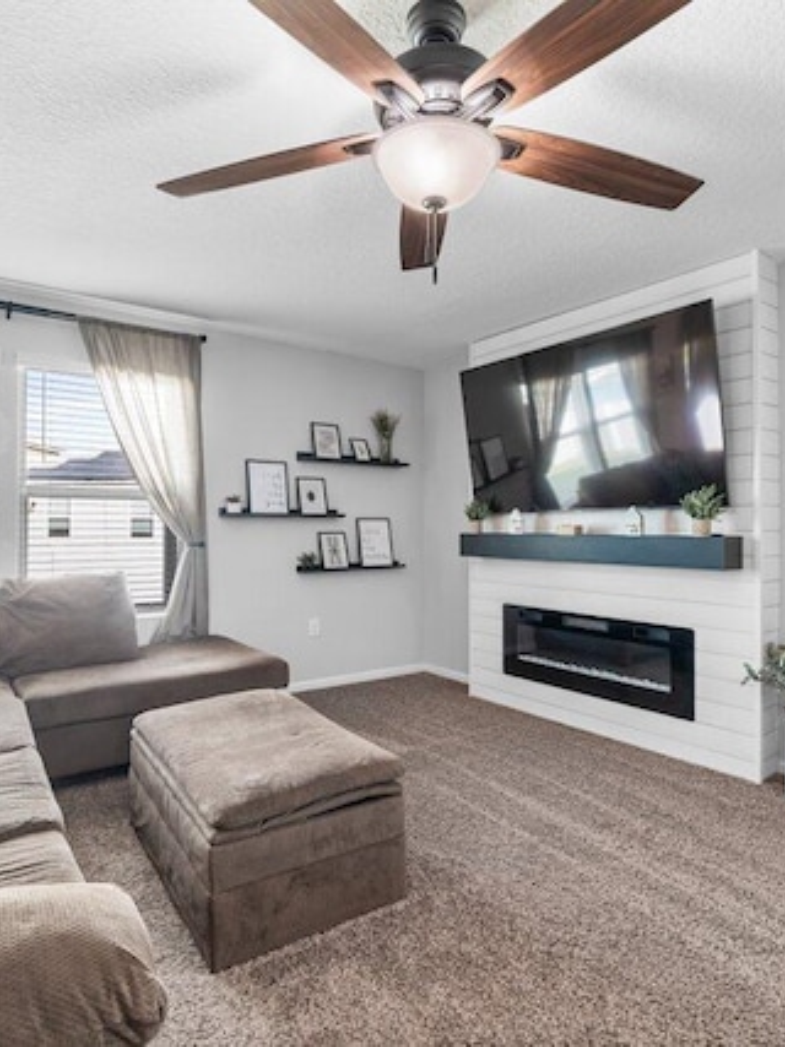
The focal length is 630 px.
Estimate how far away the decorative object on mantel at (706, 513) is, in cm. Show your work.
Edges: (703, 485), (703, 536)
Physical size ≈ 24.7 cm
Apparent size = 536 - 485 = 51 px
Distance = focal length · physical size / apparent size = 630 · 24.7 / 51 = 305.1 cm
